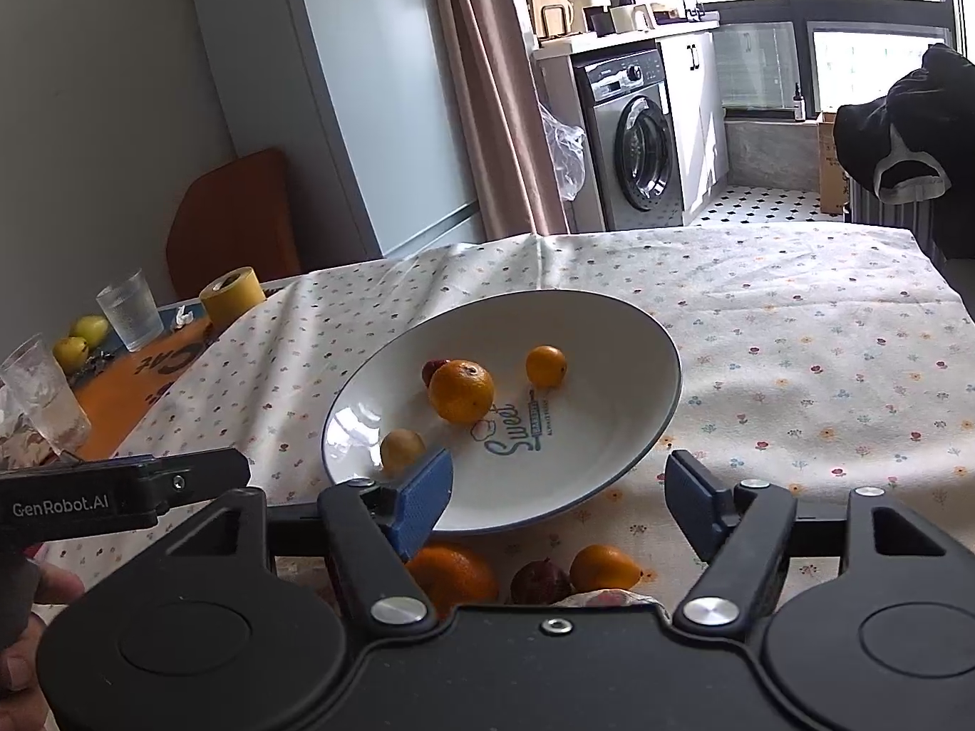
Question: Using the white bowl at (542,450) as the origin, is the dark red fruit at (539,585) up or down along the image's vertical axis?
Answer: Down

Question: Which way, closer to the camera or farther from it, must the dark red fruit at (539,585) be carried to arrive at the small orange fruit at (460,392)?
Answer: Farther

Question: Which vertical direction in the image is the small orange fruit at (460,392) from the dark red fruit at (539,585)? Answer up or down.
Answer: Up

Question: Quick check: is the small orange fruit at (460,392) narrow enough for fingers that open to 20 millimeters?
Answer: No

